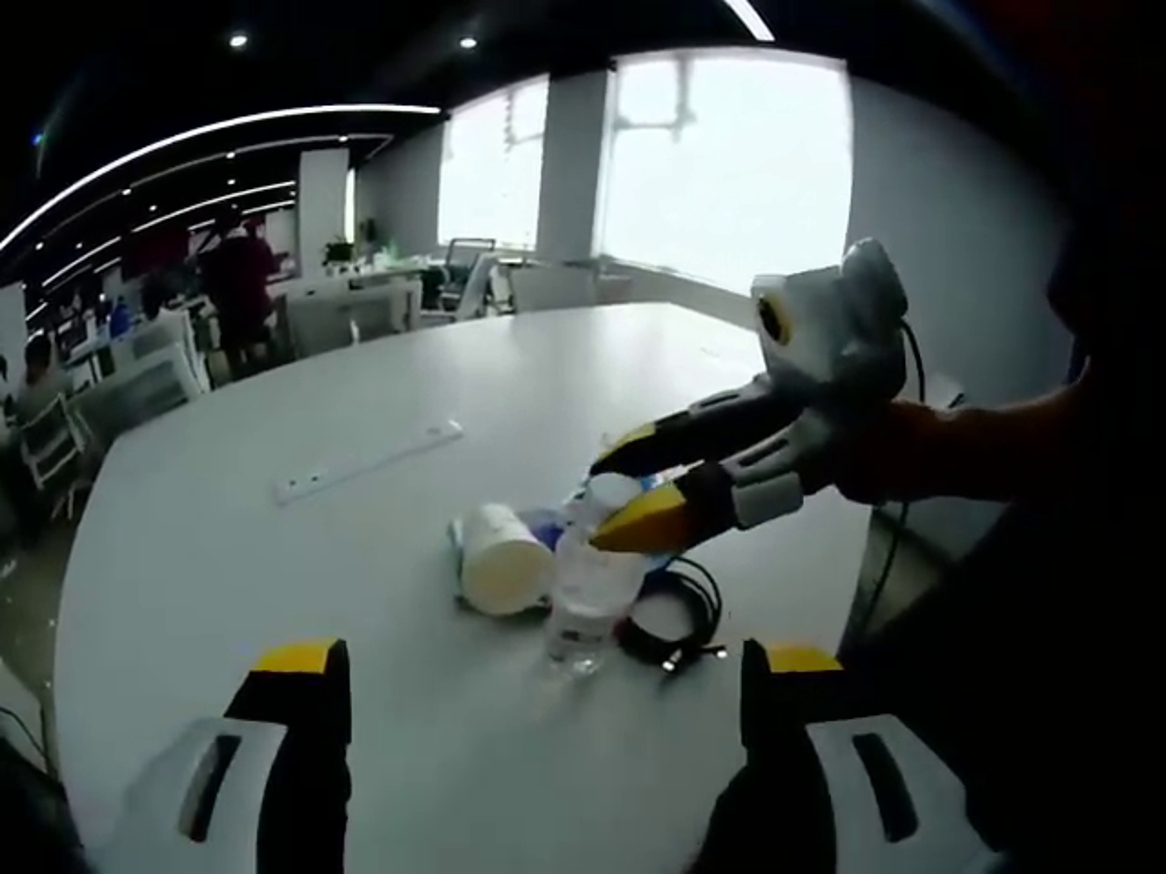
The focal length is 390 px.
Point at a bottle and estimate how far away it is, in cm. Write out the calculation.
Position in the image: (596, 583)
Opposite edges: (556, 570), (641, 579)
Span in the image = √((641 − 556)² + (579 − 570)²) = 85 px
Real span ≈ 5.1 cm
Depth = focal length × real span ÷ span in the image = 390 × 5.1 ÷ 85 = 23.4 cm
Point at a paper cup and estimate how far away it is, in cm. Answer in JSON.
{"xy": [507, 569], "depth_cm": 30.0}
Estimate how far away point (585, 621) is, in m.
0.23
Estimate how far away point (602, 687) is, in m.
0.27
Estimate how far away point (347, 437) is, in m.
0.56
